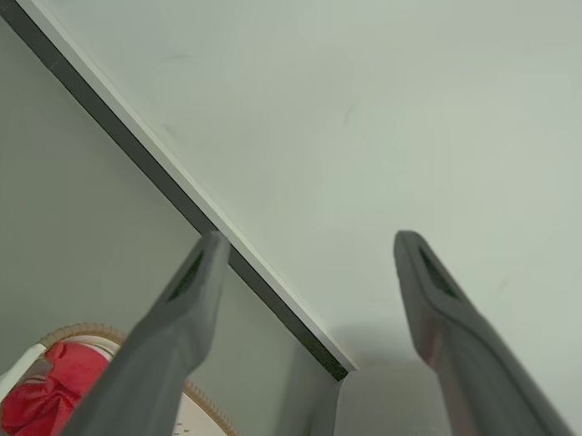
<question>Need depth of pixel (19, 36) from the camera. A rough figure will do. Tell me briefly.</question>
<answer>Pixel (19, 36) sits about 62 cm away.</answer>
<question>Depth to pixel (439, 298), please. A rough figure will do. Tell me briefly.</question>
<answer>Pixel (439, 298) sits about 8 cm away.</answer>
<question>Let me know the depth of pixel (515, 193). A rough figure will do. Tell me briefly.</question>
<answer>Looks like 62 cm.</answer>
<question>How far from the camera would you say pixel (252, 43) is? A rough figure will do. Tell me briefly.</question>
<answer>Its depth is about 57 cm.</answer>
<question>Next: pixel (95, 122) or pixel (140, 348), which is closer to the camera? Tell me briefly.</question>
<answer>Pixel (140, 348), it seems.</answer>
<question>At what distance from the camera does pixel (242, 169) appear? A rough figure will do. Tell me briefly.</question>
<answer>69 cm from the camera.</answer>
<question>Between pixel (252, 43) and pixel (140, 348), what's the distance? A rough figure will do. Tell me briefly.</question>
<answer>Just about 56 cm.</answer>
